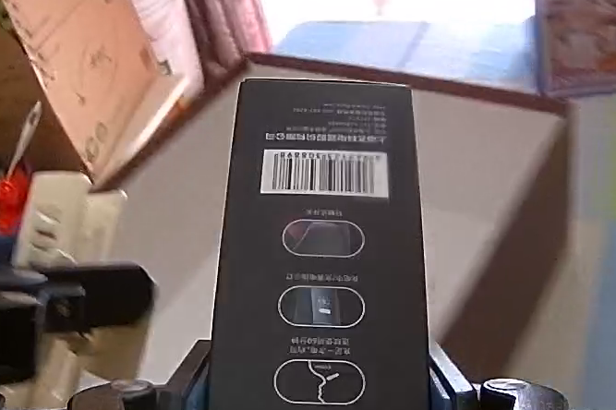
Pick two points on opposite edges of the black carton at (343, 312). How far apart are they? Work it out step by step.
Physical size ≈ 3.3 cm
Opposite edges: (215, 312), (426, 312)
Size in the image = 426 − 215 = 211 px
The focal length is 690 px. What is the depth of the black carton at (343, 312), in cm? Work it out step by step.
Depth = focal length × physical size ÷ size in the image = 690 × 3.3 ÷ 211 = 10.8 cm
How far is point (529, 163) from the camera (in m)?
0.374
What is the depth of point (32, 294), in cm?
12.6
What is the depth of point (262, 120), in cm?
12.5
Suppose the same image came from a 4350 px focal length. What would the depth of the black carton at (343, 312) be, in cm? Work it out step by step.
Depth = focal length × physical size ÷ size in the image = 4350 × 3.3 ÷ 211 = 68.0 cm
